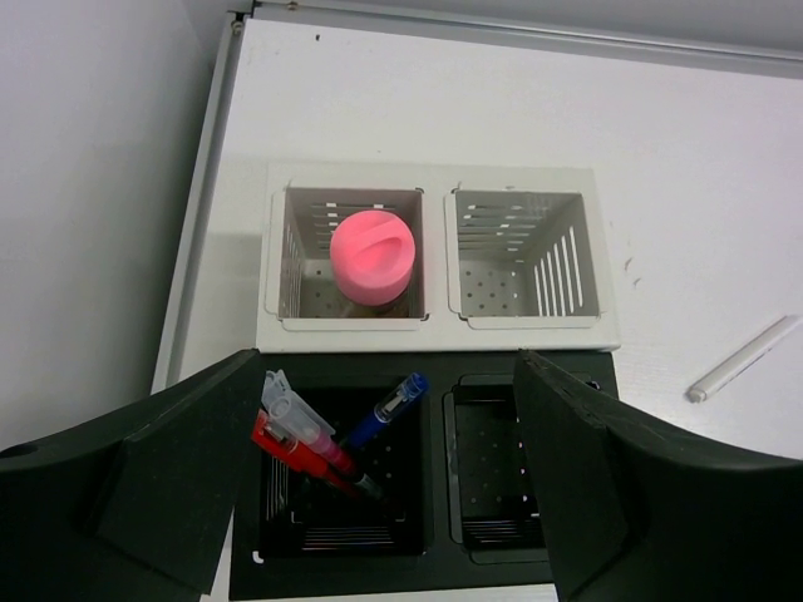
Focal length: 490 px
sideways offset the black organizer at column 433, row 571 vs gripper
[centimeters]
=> right: 1.9 centimeters
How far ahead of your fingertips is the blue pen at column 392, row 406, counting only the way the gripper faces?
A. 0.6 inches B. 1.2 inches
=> B. 1.2 inches
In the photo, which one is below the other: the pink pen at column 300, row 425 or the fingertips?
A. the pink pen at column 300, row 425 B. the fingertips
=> A. the pink pen at column 300, row 425
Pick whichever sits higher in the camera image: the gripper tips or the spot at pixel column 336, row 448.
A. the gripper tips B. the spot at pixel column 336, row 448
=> A. the gripper tips
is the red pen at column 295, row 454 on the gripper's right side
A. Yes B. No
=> B. No
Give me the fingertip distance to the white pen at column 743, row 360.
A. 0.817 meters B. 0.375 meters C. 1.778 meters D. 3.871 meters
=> B. 0.375 meters
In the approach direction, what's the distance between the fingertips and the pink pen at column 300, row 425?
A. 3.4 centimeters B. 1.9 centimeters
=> B. 1.9 centimeters
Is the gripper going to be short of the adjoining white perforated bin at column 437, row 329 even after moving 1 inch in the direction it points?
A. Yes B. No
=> A. Yes
